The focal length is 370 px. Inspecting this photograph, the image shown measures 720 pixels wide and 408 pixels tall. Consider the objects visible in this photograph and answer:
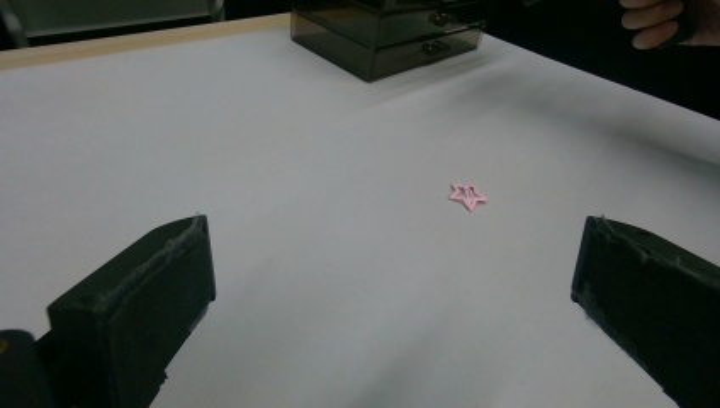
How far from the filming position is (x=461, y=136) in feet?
1.101

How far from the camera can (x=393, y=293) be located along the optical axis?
0.661ft

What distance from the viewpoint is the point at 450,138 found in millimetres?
330

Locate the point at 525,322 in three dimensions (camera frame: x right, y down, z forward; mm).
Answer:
(90, 64, 201)

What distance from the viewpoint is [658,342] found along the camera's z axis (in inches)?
2.58

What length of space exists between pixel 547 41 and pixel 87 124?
62.0cm

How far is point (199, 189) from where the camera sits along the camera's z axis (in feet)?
0.776

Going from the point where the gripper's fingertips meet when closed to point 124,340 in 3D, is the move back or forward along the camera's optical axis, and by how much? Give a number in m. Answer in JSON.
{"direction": "back", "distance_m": 0.056}

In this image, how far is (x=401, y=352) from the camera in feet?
0.582

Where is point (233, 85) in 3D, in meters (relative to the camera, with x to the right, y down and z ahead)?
(-0.117, -0.109, 0.339)

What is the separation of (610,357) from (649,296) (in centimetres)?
16.3

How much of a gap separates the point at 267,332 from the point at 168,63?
0.977 feet

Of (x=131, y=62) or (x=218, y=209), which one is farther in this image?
(x=131, y=62)

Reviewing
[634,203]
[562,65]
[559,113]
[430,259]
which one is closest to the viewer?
[430,259]

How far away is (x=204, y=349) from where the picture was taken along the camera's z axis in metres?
0.164

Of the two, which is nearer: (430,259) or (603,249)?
(603,249)

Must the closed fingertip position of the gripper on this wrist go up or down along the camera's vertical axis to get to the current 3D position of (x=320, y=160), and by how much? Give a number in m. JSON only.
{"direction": "up", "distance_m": 0.040}

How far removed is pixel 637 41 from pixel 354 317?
0.364m

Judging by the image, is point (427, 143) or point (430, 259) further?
point (427, 143)

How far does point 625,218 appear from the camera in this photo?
0.285 metres

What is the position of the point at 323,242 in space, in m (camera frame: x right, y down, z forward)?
(-0.022, 0.023, 0.220)

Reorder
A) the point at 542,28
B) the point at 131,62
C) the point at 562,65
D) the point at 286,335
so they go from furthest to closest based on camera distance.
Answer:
the point at 542,28 > the point at 562,65 > the point at 131,62 > the point at 286,335

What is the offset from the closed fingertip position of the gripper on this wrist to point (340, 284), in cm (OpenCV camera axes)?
(-2.0, 3.6, 8.6)

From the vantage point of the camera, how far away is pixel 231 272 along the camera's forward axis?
19.5 centimetres

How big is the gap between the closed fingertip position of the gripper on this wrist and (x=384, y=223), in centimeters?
12.6

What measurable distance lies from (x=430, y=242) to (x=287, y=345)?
108mm

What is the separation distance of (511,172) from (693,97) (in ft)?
1.354
